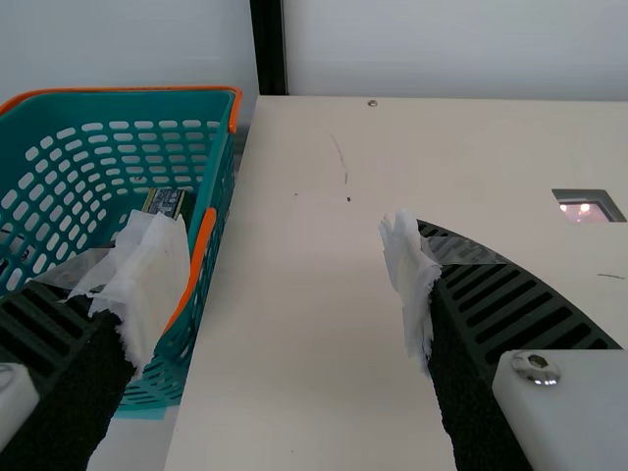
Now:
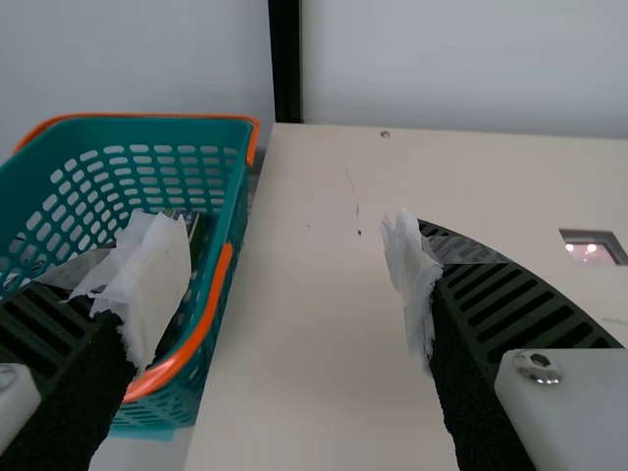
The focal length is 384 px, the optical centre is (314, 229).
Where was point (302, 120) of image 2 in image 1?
[287, 91]
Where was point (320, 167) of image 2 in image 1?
[307, 137]
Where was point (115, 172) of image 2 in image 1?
[95, 151]
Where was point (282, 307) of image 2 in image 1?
[270, 276]
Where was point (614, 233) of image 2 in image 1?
[607, 191]
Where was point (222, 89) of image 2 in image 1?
[203, 63]
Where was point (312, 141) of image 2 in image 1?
[298, 112]
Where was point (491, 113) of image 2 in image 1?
[480, 79]
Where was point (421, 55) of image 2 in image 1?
[407, 19]
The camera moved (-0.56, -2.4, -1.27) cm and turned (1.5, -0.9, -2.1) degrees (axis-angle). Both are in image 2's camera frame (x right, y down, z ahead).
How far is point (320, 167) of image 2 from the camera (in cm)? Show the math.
Match in image 1: (307, 137)
Lens distortion: small
With the camera's turn undone = (307, 137) rotated by (-1.5, 0.9, 2.1) degrees = (316, 147)
Shift in y = 147 - 167 = -20 px
Pixels from centre = 147 - 229 = -82 px
Depth = (focal length * move down - pixels from centre * move ahead) / shift = (384 * (-2.4) - (-82) * (-1.27)) / (-20) = (-921.6 - 104.14) / (-20) = -1025.74 / (-20) = 51.3 cm
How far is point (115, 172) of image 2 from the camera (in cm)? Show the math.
Match in image 1: (95, 151)
Lens distortion: small
With the camera's turn undone = (95, 151) rotated by (-1.5, 0.9, 2.1) degrees = (107, 154)
Shift in y = 154 - 172 = -18 px
Pixels from centre = 154 - 229 = -75 px
Depth = (focal length * move down - pixels from centre * move ahead) / shift = (384 * (-2.4) - (-75) * (-1.27)) / (-18) = (-921.6 - 95.25) / (-18) = -1016.85 / (-18) = 56.5 cm
